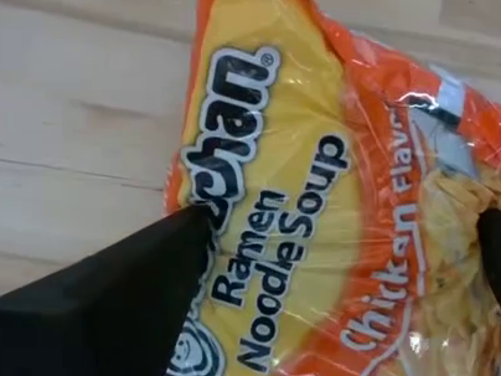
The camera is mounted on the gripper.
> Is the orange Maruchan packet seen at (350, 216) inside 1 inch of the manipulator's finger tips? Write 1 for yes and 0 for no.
1
